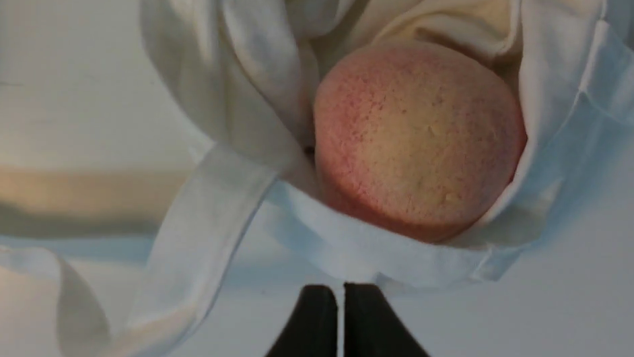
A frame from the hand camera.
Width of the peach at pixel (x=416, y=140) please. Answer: 7.6 centimeters
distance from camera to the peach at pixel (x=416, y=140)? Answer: 20.6 centimeters
